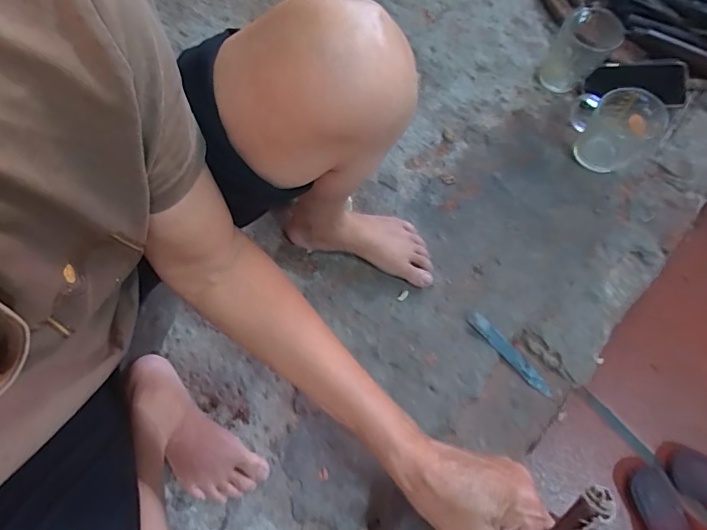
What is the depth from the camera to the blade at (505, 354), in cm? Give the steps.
Opposite edges: (470, 315), (550, 395)
Physical size across the view ≈ 15.9 cm
Apparent size = √((550 − 470)² + (395 − 315)²) = 113 px
Focal length ≈ 440 px
Depth = focal length × physical size / apparent size = 440 × 15.9 / 113 = 61.9 cm
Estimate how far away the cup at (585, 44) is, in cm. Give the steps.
Opposite edges: (610, 11), (542, 87)
Physical size across the view ≈ 16.3 cm
Apparent size = √((610 − 542)² + (87 − 11)²) = 102 px
Depth = focal length × physical size / apparent size = 440 × 16.3 / 102 = 70.3 cm
